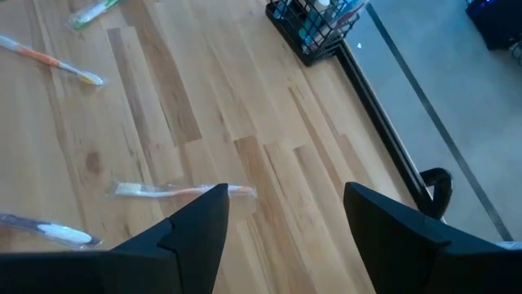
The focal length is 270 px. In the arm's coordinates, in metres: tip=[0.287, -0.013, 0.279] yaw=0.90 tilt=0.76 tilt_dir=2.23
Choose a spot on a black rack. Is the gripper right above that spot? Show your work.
Black rack: at (314, 35)
Where the gripper would land: (228, 233)
Error right in the picture ≈ 0.133 m
Error up in the picture ≈ 0.343 m
Picture right, in the arm's axes = (cos(yaw), sin(yaw)) = (cos(0.90), sin(0.90)) = (0.622, 0.783)
Picture up, in the arm's axes = (-sin(yaw), cos(yaw)) = (-0.783, 0.622)
Move = error right · picture right + error up · picture up = 0.133 · (0.622, 0.783) + 0.343 · (-0.783, 0.622) = (-0.186, 0.317) m
Target = tip + move = (0.287, -0.013) + (-0.186, 0.317) = (0.101, 0.304) m
Distance to move = √((-0.186)² + 0.317²) = 0.368 m
Lined up (within 0.02 m)? 0.368 ≥ 0.02, so no
